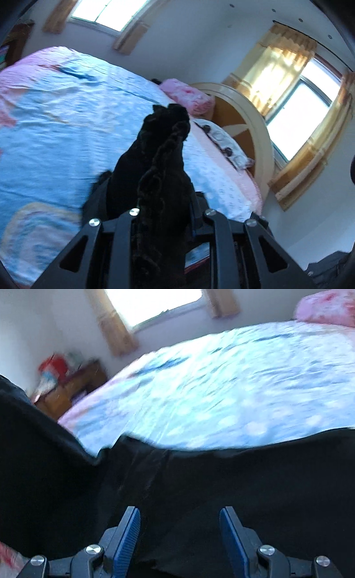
Calculate the distance from the wooden dresser at x=69, y=389 to point x=169, y=412. (in millimeters) Answer in JSON.
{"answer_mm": 2007}
How much distance separates the camera from the wooden dresser at x=69, y=389? (in millimeters) Answer in JSON.
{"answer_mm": 1966}
Can you measure point x=166, y=317 to point x=160, y=294? (in millimeters) Answer in JSON.
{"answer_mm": 332}
If I'm looking through this camera, how far away is point x=166, y=317? (in millimeters) Answer in JSON.
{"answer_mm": 2086}
